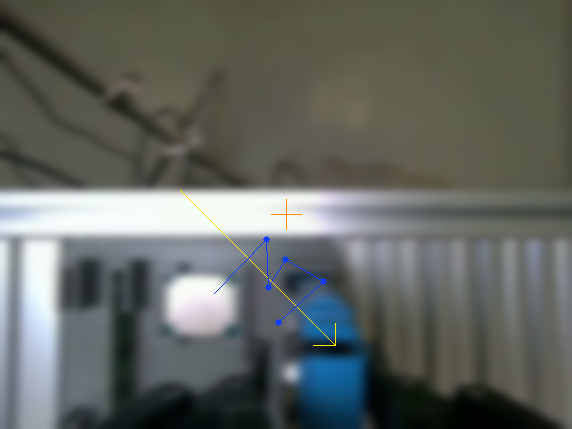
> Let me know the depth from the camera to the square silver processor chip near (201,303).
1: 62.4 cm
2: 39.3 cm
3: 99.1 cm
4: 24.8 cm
4
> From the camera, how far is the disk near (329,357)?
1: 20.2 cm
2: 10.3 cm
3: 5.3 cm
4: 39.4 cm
2
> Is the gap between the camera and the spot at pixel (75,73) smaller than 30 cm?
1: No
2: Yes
1
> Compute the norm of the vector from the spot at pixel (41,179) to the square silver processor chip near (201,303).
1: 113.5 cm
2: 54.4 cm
1
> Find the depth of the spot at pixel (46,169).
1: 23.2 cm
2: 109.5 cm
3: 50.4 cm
2
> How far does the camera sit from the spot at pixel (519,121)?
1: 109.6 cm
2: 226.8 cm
1
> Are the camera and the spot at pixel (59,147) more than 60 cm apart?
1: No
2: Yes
2
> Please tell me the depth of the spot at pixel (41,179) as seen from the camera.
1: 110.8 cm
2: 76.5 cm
1
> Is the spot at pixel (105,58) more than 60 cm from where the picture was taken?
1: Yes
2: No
1
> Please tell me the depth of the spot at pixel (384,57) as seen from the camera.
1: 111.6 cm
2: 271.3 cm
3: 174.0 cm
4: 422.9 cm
1
